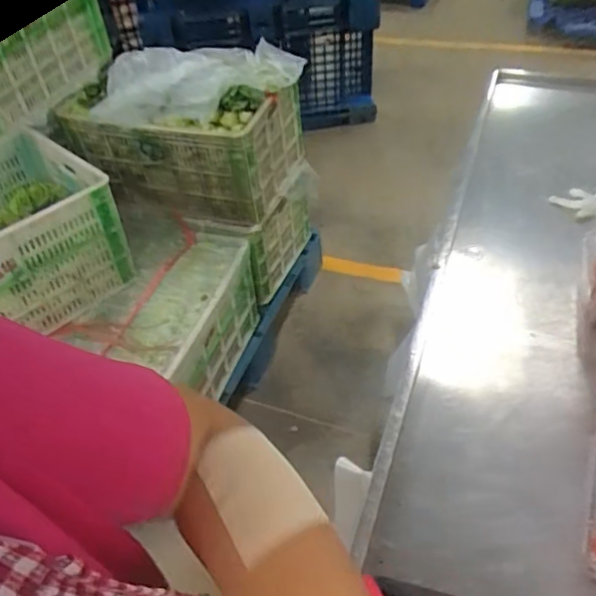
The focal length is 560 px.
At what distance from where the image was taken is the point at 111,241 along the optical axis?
139.0cm

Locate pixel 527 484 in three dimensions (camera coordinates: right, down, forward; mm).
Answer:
(265, 216, 648)

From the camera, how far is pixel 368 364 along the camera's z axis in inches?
72.15

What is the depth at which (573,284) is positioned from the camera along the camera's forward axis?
0.872 metres

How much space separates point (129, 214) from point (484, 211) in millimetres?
1066

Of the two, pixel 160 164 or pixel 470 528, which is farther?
pixel 160 164

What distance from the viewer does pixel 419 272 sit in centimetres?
183.3

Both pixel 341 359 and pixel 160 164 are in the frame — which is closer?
pixel 160 164

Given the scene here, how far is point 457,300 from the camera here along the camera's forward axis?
85.8 cm

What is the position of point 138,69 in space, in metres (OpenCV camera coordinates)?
(-0.451, -0.644, 1.581)

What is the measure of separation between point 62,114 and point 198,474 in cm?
157.1

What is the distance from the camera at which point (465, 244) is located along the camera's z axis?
983 mm

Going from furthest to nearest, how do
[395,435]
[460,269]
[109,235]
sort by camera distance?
1. [109,235]
2. [460,269]
3. [395,435]

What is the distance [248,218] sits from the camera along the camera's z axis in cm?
162.3

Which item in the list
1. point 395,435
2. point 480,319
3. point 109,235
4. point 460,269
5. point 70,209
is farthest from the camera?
point 109,235

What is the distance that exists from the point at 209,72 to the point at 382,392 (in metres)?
1.051

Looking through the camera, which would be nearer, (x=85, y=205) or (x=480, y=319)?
(x=480, y=319)

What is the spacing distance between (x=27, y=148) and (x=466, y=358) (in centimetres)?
128.1

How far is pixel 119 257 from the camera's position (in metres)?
1.429

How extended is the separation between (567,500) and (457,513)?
0.121 meters

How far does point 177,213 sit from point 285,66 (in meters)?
0.525

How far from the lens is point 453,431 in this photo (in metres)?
0.704

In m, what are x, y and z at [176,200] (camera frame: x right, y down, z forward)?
(-0.358, -0.287, 1.661)
